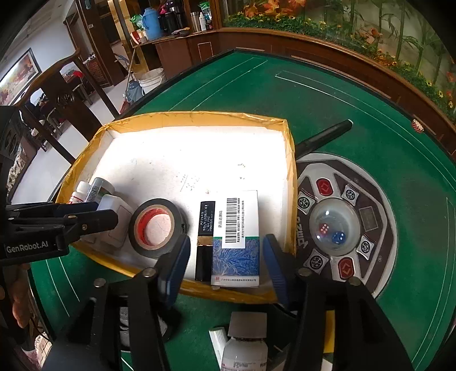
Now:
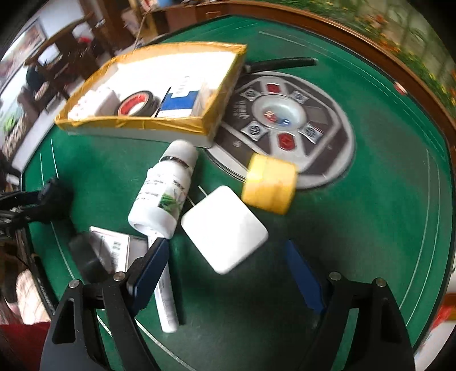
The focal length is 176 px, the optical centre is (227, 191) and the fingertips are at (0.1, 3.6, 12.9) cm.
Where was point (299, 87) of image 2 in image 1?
[348, 176]
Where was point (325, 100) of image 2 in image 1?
[372, 189]
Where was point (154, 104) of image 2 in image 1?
[184, 227]
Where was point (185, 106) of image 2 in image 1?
[248, 270]
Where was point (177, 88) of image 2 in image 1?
[223, 226]
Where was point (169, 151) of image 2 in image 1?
[239, 328]
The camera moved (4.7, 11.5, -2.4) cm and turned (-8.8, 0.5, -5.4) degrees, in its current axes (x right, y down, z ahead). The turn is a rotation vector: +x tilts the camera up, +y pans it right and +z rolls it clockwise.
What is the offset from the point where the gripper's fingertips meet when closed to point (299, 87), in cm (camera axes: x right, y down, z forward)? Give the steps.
Same point in image 1: (348, 176)
Lens distortion: too large to triangulate
Depth by eye ≈ 19.8 cm
Right of the camera ≈ 10.2 cm
Down from the camera ≈ -14.6 cm
From the fingertips = (right, down, depth) - fingertips = (10.2, -14.6, 19.8) - (0.1, 3.6, 12.9) = (10.1, -18.2, 6.9) cm
Would the fingertips close on that exact spot? no
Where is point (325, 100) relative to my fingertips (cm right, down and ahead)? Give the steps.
Same point in image 1: (372, 189)
Lens distortion: too large to triangulate
Depth by eye ≈ 18.8 cm
Right of the camera ≈ 13.4 cm
Down from the camera ≈ -12.5 cm
From the fingertips = (right, down, depth) - fingertips = (13.4, -12.5, 18.8) - (0.1, 3.6, 12.9) = (13.3, -16.1, 5.9) cm
Would the fingertips close on that exact spot? no
